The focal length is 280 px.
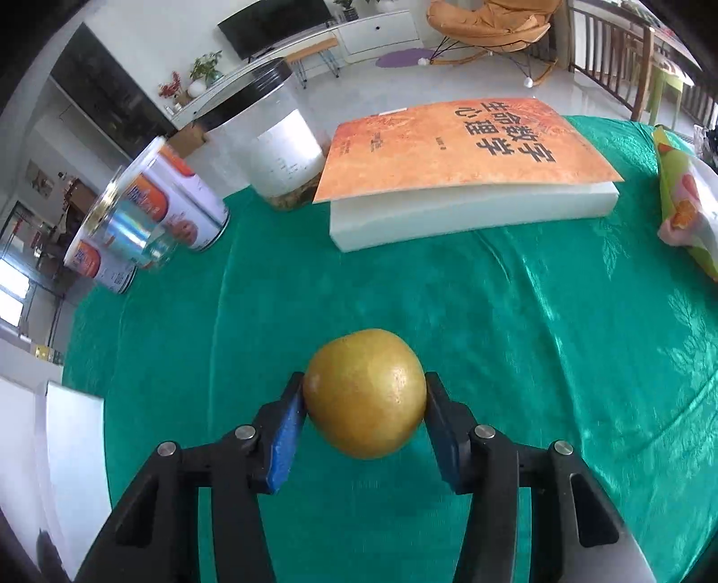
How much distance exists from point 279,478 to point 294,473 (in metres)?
0.087

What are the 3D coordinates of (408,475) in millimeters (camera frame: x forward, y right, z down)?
(120, 23, 85)

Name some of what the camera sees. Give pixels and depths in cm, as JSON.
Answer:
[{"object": "yellow round fruit", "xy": [365, 393], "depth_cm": 8.7}]

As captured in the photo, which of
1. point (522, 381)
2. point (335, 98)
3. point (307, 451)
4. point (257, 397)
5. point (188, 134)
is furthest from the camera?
point (188, 134)

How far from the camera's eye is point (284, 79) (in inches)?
5.27

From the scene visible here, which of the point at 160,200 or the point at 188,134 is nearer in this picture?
the point at 160,200

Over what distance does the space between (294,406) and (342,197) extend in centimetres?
10.9

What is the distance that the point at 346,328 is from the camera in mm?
163

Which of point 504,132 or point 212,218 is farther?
point 212,218

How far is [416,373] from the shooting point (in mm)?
95

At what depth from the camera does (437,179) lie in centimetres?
13.6

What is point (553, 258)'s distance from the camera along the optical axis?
13.6 cm

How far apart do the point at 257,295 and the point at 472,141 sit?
18.8 centimetres

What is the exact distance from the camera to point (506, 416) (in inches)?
4.58

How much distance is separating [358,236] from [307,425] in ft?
0.385

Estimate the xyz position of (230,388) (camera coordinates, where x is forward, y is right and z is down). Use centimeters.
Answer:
(17.3, -9.3, 5.7)

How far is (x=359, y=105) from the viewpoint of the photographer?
1.187 m

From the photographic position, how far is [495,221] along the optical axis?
151mm
